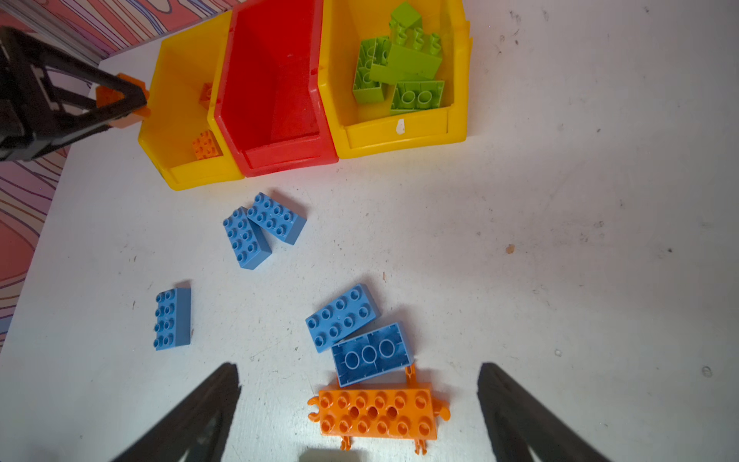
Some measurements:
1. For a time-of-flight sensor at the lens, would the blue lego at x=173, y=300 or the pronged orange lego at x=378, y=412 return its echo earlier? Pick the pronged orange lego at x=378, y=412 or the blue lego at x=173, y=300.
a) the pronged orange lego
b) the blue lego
a
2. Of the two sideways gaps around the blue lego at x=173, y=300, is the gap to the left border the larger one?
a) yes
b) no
b
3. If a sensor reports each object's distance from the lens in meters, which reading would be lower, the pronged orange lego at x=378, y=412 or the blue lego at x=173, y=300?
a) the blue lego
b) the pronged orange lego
b
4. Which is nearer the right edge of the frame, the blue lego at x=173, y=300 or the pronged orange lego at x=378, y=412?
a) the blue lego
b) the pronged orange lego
b
